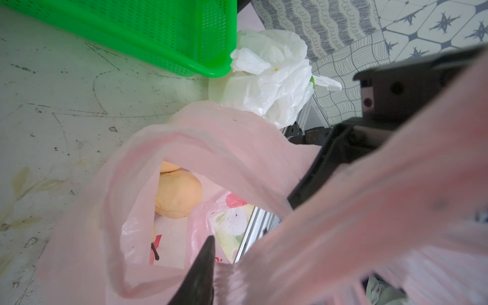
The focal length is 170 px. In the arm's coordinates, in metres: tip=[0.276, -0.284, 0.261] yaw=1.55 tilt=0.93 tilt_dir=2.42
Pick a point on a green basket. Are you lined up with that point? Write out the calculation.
Green basket: pixel (180, 35)
Going straight down, the gripper lands at: (240, 245)
Offset right in the picture ≈ 0.038 m, ignoring height (the point only appears left of the landing spot because of the viewpoint)
Offset up in the picture ≈ 0.312 m
Picture right, in the arm's axes = (cos(yaw), sin(yaw)) = (cos(1.55), sin(1.55)) = (0.021, 1.000)
Picture up, in the arm's axes = (-sin(yaw), cos(yaw)) = (-1.000, 0.021)
Move = offset right × picture right + offset up × picture up = 0.038 × (0.021, 1.000) + 0.312 × (-1.000, 0.021) = (-0.311, 0.045) m
Target = tip + move = (0.276, -0.284) + (-0.311, 0.045) = (-0.035, -0.239) m
Length of the move = √((-0.311)² + 0.045²) = 0.314 m
Lined up (within 0.02 m)? 0.314 ≥ 0.02, so no
